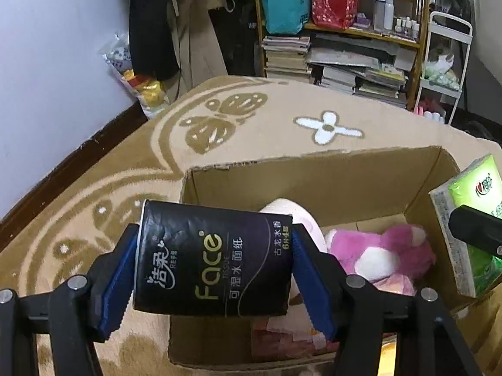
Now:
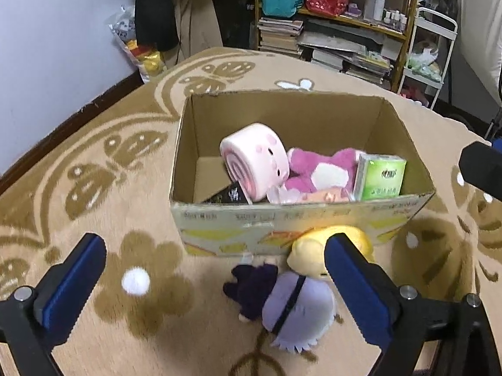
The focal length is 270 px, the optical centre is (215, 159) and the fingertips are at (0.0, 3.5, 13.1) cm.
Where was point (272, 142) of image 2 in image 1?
[307, 227]
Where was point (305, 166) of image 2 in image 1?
[349, 254]
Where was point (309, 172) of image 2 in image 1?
[353, 260]
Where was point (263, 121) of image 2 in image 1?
[292, 196]
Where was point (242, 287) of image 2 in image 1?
out of view
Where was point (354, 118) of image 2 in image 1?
[403, 175]
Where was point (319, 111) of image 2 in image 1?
[362, 174]
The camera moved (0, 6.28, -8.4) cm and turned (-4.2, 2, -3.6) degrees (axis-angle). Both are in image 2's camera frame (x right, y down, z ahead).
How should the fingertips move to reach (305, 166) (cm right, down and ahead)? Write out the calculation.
Match in image 1: (349, 254)
Lens distortion: too large to triangulate
Depth by eye ≈ 29.5 cm
Right of the camera ≈ 10.3 cm
Down from the camera ≈ 0.8 cm
Offset = (right, down, depth) − fingertips = (10.3, 0.8, 29.5) − (0.0, 3.5, 13.1) = (10.3, -2.7, 16.4) cm
Between the fingers? no
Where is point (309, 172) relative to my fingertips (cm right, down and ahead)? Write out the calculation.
Match in image 1: (353, 260)
Lens distortion: too large to triangulate
Depth by eye ≈ 29.5 cm
Right of the camera ≈ 10.7 cm
Down from the camera ≈ 1.5 cm
Offset = (right, down, depth) − fingertips = (10.7, 1.5, 29.5) − (0.0, 3.5, 13.1) = (10.7, -2.0, 16.4) cm
Between the fingers? no
